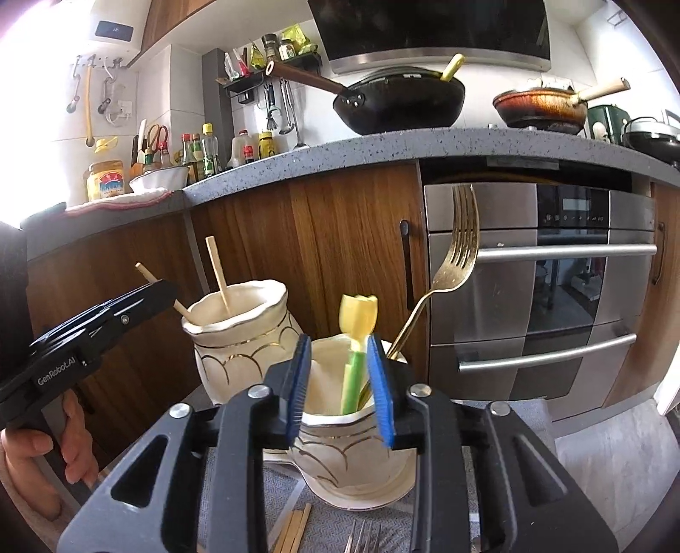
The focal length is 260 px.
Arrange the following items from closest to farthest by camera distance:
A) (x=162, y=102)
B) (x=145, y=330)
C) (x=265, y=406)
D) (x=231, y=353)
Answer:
(x=265, y=406) → (x=231, y=353) → (x=145, y=330) → (x=162, y=102)

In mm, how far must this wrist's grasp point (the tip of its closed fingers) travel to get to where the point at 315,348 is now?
48

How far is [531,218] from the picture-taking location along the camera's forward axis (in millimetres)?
335

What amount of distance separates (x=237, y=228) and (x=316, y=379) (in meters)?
0.399

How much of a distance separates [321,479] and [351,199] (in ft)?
1.237

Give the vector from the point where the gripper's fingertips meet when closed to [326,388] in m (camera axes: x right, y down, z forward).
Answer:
(-0.008, 0.035, 0.032)

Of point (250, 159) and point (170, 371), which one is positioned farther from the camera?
point (250, 159)

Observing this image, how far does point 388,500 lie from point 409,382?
0.126 metres

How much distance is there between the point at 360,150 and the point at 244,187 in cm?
20.6

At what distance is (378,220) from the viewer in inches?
16.04

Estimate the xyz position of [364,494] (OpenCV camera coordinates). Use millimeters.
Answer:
(19, 151, 136)

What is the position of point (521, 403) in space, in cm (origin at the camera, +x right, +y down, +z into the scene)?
(18.9, 12.7, 19.6)

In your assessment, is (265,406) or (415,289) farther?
(415,289)

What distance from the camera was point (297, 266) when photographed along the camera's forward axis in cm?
47.3

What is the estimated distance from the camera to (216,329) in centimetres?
14.3

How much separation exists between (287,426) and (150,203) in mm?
477

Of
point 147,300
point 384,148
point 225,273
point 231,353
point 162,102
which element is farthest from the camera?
point 162,102

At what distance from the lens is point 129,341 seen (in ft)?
1.116

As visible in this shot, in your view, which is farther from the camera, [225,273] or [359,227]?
[225,273]

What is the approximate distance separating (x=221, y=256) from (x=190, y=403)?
31.7cm

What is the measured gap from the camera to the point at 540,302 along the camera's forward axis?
0.375m

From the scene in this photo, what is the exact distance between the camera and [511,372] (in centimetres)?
43.2

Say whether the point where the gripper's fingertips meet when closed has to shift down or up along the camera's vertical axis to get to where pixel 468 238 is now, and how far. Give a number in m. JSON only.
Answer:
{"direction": "up", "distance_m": 0.059}

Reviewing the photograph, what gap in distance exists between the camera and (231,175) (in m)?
0.412

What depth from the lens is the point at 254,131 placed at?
93.7 cm

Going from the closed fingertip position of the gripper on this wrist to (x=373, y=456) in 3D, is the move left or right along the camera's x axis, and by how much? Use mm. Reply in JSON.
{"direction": "right", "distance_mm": 19}

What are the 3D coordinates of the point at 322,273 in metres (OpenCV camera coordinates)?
(-0.026, -0.010, 0.466)
